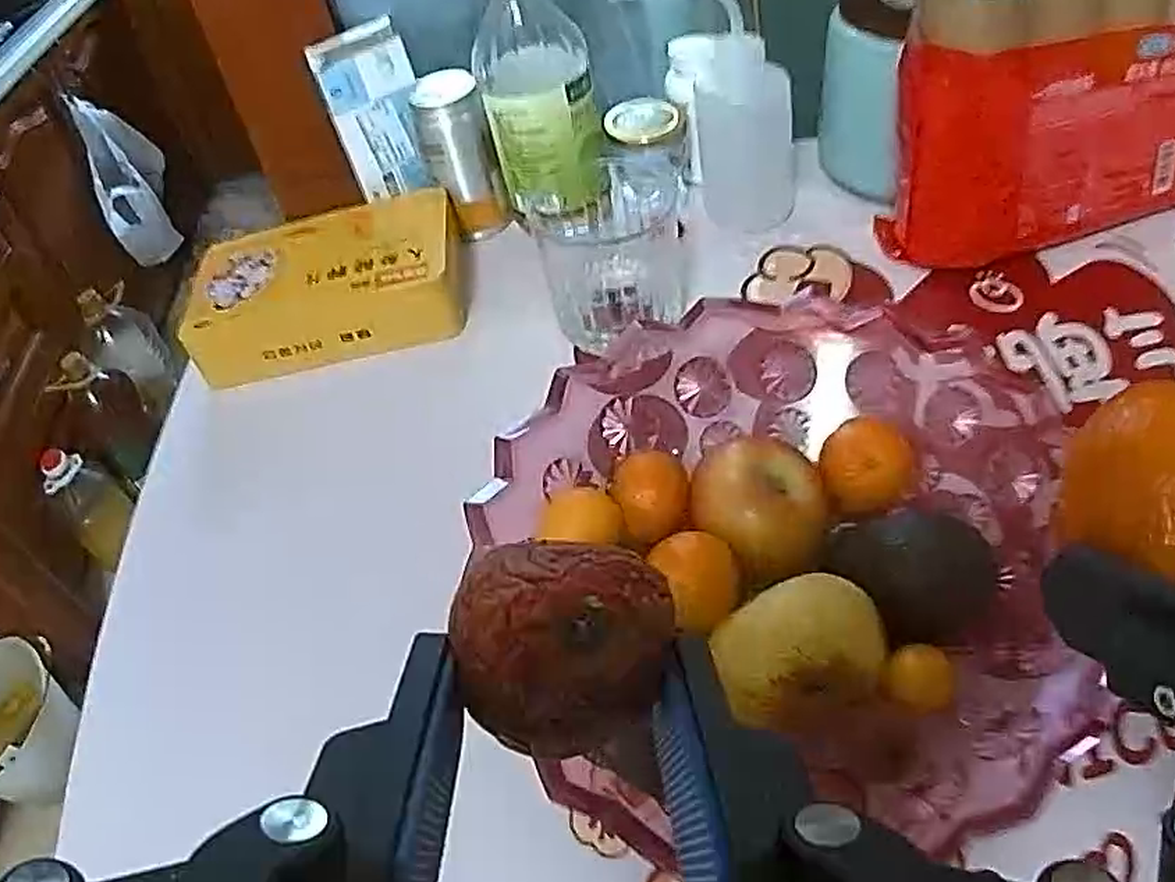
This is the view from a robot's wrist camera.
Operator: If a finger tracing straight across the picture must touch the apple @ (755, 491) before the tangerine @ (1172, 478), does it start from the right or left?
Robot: Left.
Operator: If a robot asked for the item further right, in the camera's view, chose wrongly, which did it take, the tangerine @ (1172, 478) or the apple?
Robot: The apple.
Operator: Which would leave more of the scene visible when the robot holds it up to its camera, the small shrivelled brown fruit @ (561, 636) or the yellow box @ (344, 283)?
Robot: The small shrivelled brown fruit.
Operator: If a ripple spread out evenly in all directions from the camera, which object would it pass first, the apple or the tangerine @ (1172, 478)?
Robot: The tangerine.
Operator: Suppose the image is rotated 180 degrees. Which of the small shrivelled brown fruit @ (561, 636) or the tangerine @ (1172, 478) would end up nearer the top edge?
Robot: The small shrivelled brown fruit.
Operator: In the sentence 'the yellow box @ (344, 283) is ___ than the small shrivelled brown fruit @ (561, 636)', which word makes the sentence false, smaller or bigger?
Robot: Smaller.
